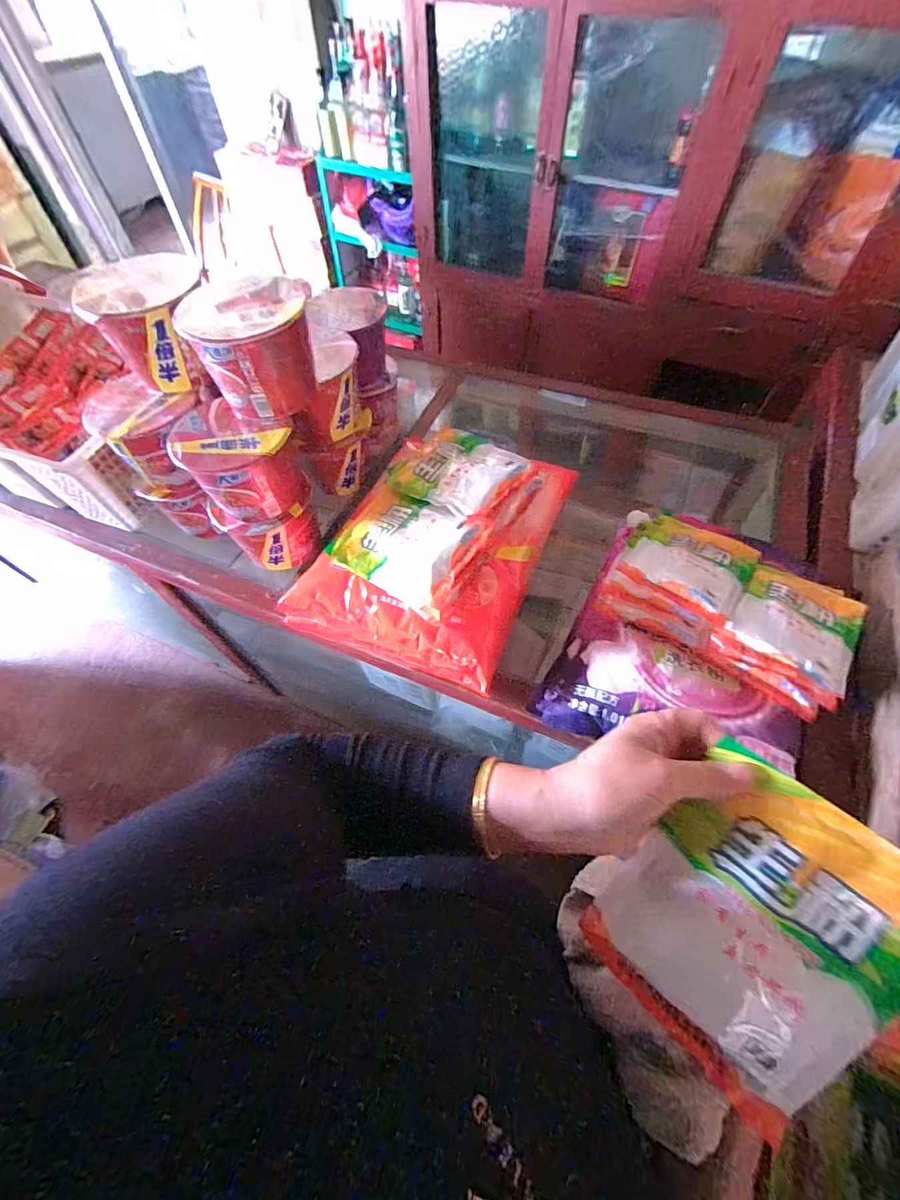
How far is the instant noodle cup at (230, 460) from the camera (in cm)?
61.1
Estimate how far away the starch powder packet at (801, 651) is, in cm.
53.7
